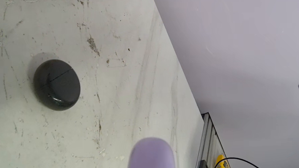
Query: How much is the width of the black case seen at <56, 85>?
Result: 4.4 centimetres
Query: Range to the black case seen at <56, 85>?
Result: 21.9 centimetres
